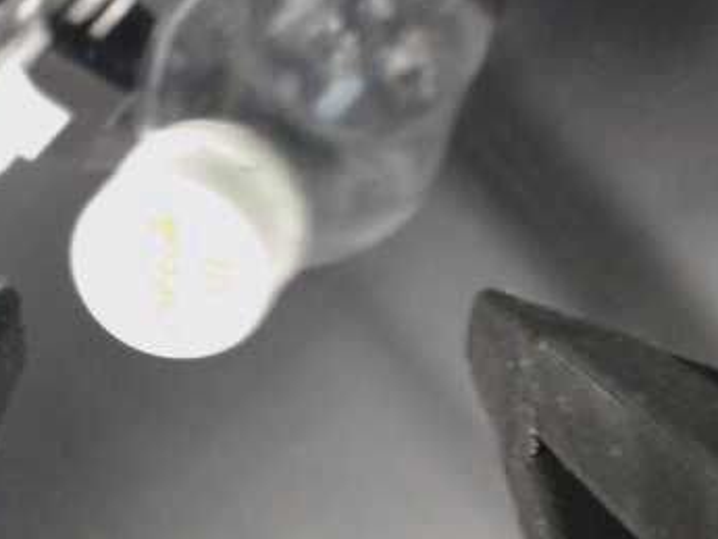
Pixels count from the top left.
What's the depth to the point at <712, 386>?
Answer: Approximately 11.6 cm
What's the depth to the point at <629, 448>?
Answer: Approximately 10.8 cm
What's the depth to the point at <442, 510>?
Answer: Approximately 42.5 cm
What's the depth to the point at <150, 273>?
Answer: Approximately 20.2 cm
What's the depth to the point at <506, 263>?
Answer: Approximately 39.0 cm
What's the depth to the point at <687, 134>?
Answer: Approximately 36.5 cm
